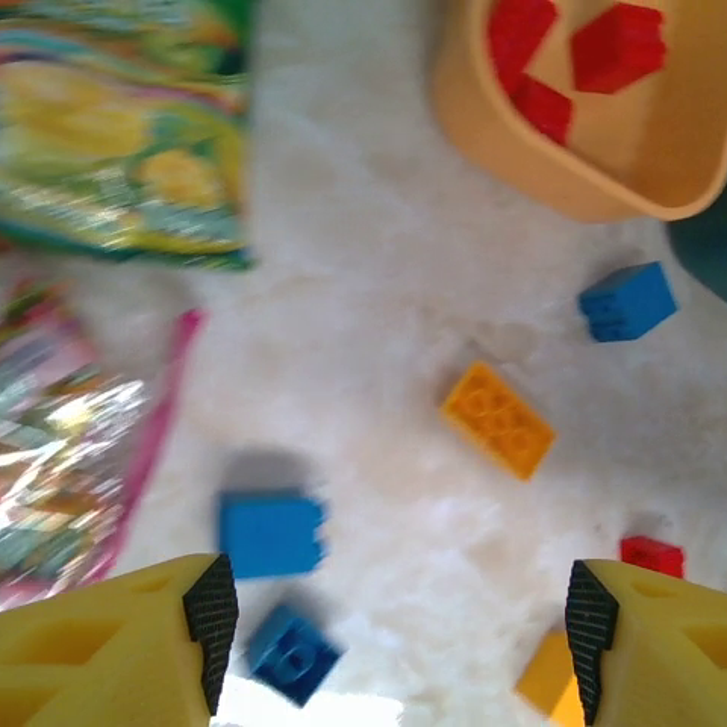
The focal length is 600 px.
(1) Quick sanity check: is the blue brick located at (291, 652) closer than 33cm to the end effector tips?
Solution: Yes.
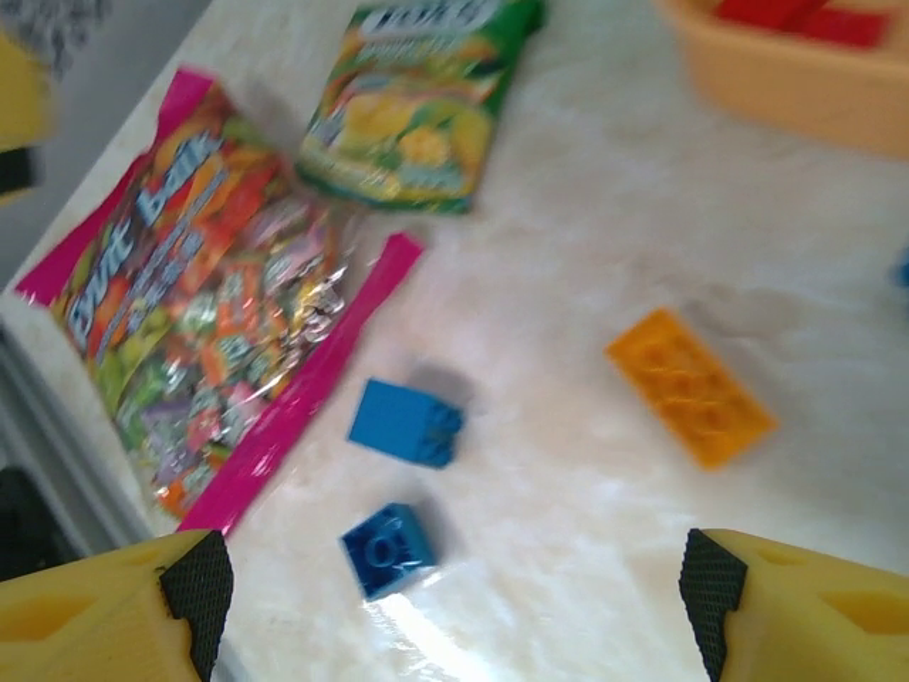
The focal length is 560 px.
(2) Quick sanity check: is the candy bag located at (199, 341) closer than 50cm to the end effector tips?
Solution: Yes.
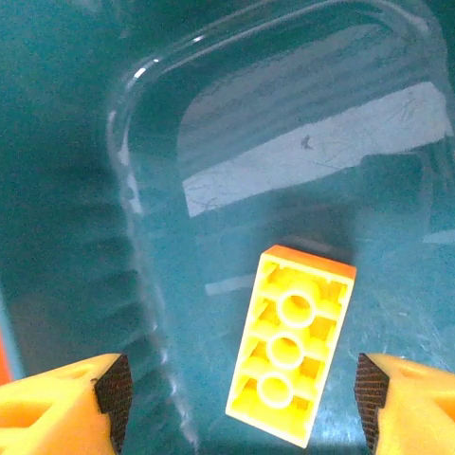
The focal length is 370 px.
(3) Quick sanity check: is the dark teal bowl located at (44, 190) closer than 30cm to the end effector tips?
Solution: Yes.
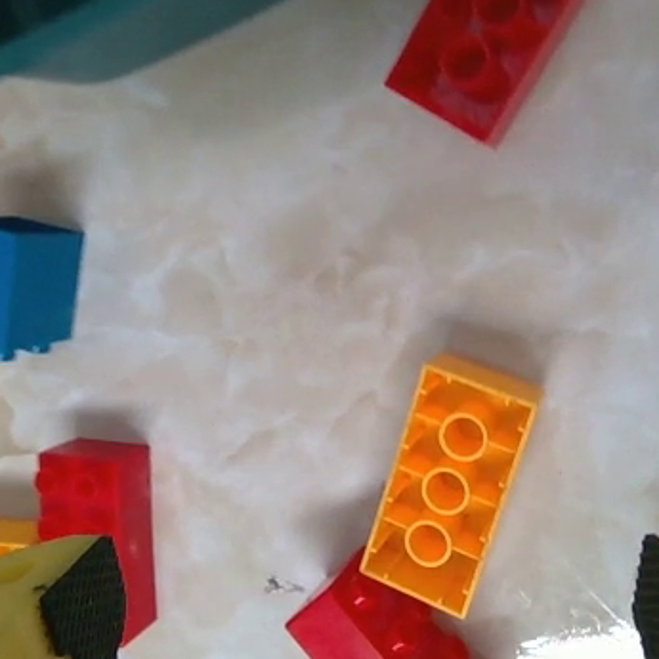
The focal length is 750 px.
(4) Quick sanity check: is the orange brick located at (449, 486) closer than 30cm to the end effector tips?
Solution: Yes.
